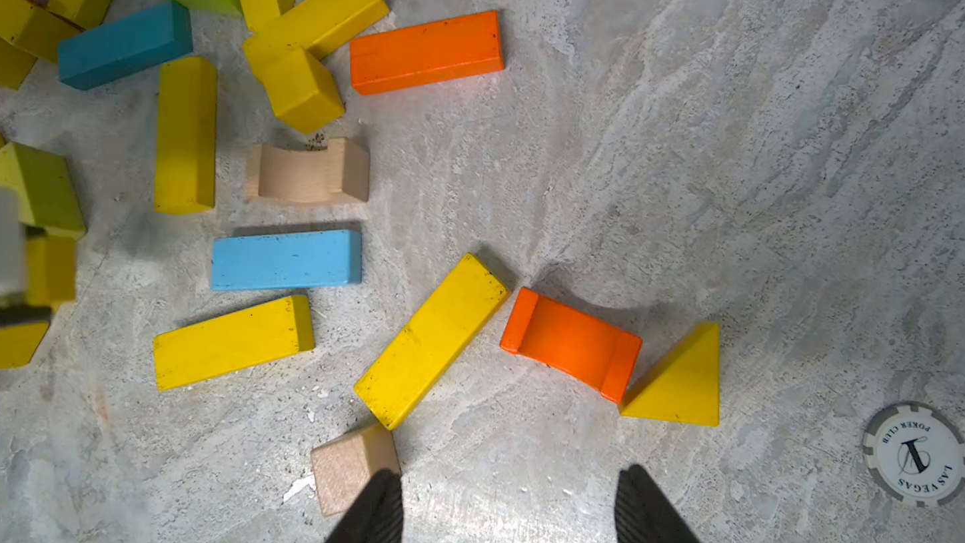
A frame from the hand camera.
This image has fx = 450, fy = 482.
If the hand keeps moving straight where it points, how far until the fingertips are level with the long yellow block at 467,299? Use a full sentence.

Ignoring sideways offset, the long yellow block at 467,299 is ahead of the fingertips along the gripper's axis by 13.4 centimetres.

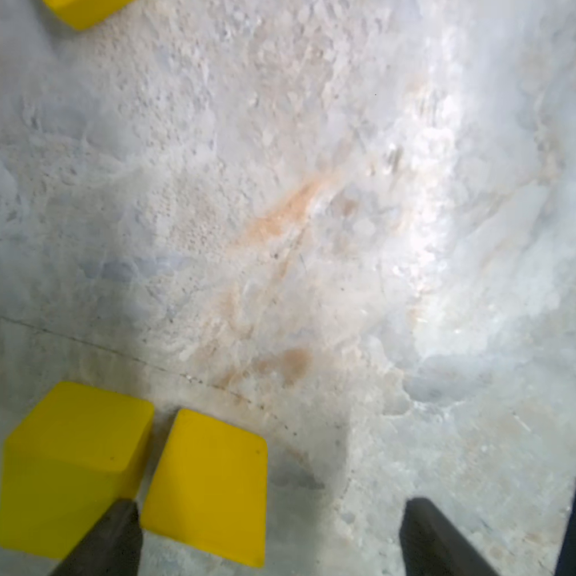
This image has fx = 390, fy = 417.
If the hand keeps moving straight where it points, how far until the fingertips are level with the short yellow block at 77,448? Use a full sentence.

Ignoring sideways offset, the short yellow block at 77,448 is ahead of the fingertips along the gripper's axis by 0.6 centimetres.

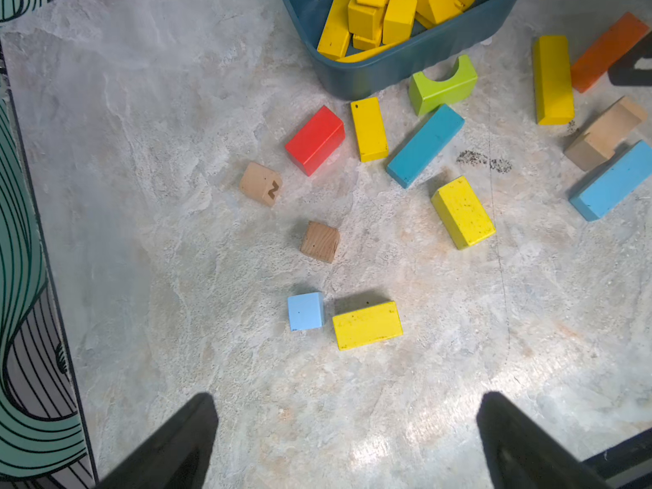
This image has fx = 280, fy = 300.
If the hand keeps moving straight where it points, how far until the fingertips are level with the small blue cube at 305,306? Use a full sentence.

Ignoring sideways offset, the small blue cube at 305,306 is ahead of the fingertips along the gripper's axis by 13.9 centimetres.

